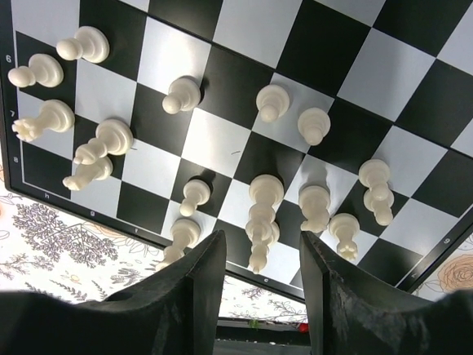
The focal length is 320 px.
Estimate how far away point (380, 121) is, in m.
0.155
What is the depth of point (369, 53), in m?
0.140
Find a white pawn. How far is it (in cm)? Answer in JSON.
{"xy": [44, 71], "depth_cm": 15.7}
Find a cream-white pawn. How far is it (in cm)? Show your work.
Position in the image: (112, 139)
Opposite edges: (77, 148), (131, 132)
Span in the image = √((131 − 77)² + (148 − 132)²) = 56 px
Physical span ≈ 3.0 cm
Distance from the camera = focal length × physical span ÷ span in the image = 320 × 3.0 ÷ 56 = 17.1 cm
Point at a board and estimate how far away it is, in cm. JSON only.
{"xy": [412, 102], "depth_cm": 14.9}
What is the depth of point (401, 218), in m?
0.184
